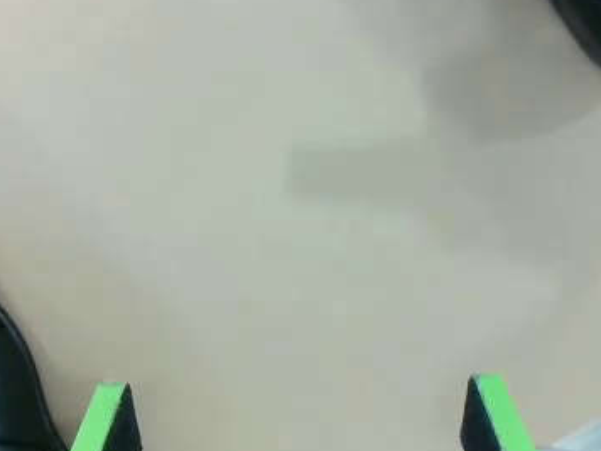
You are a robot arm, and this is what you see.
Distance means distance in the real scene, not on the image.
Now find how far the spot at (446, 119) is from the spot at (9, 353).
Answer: 29.7 centimeters
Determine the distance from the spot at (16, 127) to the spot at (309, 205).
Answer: 18.5 centimeters
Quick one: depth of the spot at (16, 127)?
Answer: 34.3 centimeters
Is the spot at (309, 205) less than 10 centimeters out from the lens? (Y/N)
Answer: N
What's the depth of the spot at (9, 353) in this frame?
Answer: 35.2 centimeters
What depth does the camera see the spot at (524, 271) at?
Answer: 32.7 centimeters
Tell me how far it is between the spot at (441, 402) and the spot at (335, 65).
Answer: 20.5 centimeters
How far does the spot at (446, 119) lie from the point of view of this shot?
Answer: 31.4 centimeters
